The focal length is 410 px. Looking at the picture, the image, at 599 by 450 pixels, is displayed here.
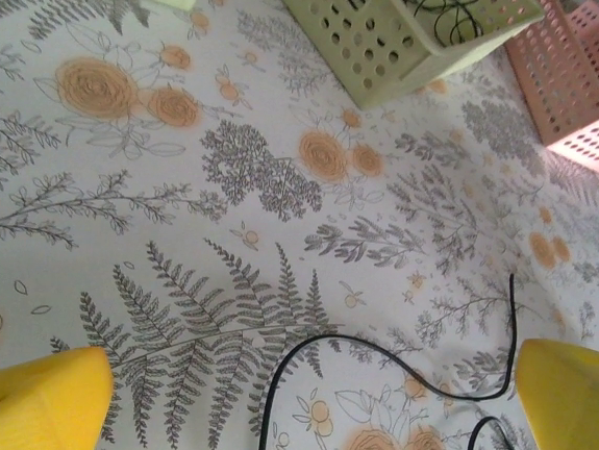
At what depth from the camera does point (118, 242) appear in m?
0.193

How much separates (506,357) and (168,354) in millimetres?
252

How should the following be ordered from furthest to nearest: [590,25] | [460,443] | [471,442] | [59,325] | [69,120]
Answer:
1. [590,25]
2. [460,443]
3. [471,442]
4. [69,120]
5. [59,325]

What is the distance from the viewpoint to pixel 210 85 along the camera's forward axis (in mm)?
260

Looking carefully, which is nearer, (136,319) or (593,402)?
(593,402)

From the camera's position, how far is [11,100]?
7.58 inches

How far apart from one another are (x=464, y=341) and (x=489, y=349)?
27mm

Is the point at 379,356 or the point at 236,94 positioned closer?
the point at 379,356

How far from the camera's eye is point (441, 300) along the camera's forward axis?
29.3 cm

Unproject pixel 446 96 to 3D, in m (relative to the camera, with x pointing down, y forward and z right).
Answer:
(-0.136, 0.422, 0.155)

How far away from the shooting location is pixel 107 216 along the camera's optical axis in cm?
19.5

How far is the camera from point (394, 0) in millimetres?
261

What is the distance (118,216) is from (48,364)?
12.3 centimetres

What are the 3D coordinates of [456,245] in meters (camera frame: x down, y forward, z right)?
(0.016, 0.329, 0.128)

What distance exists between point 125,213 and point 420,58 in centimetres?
21.3

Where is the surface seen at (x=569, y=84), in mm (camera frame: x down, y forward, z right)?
(-170, 480, 328)

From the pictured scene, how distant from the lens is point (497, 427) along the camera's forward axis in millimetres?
273

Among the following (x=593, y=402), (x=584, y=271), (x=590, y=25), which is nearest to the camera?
(x=593, y=402)

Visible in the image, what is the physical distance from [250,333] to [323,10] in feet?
0.812

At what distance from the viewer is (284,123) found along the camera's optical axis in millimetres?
281

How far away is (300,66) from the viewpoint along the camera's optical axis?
0.315 m

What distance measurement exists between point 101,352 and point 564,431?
98 millimetres

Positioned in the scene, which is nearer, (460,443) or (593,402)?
(593,402)
